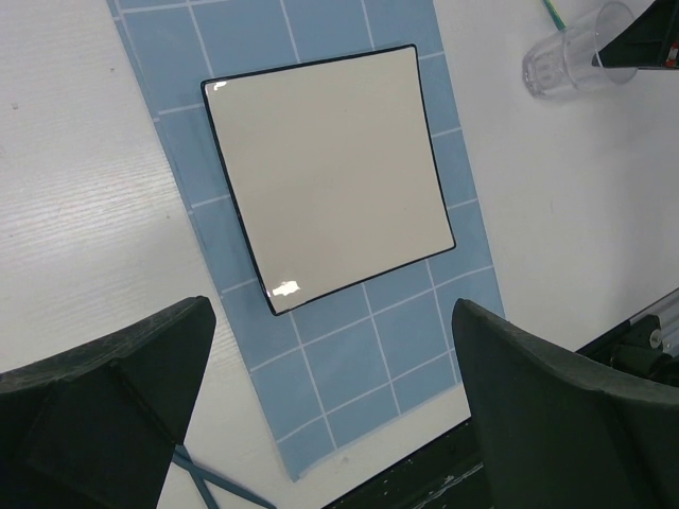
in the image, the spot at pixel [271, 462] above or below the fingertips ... below
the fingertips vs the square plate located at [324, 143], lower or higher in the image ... lower
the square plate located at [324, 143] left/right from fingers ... 0.018 m to the left
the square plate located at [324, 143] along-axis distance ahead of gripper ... 0.254 m
